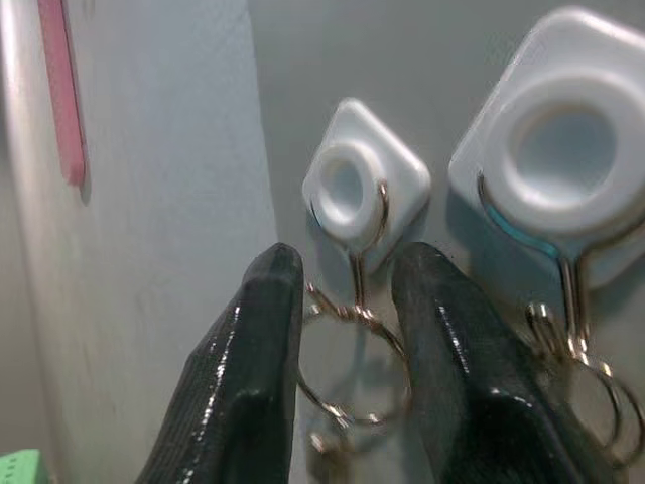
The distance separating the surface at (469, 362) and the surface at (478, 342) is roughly 6 millimeters.
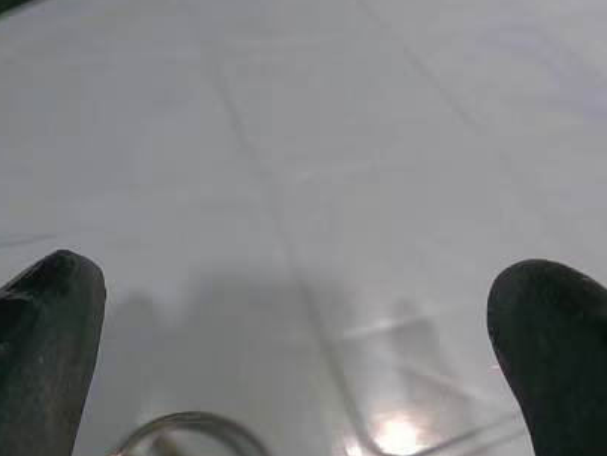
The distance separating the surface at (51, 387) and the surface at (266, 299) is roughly 114 millimeters.
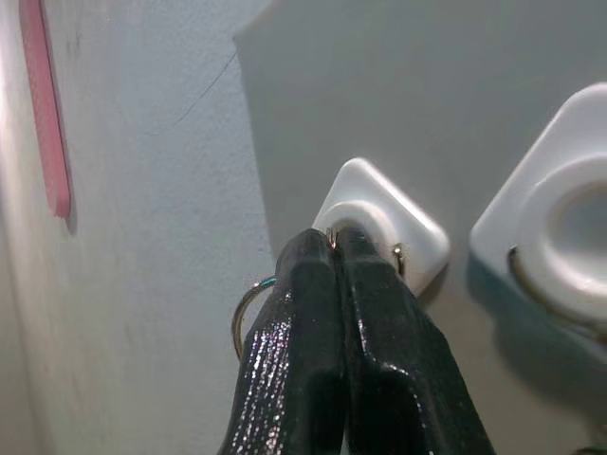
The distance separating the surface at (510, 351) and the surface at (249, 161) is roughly 111 millimeters.
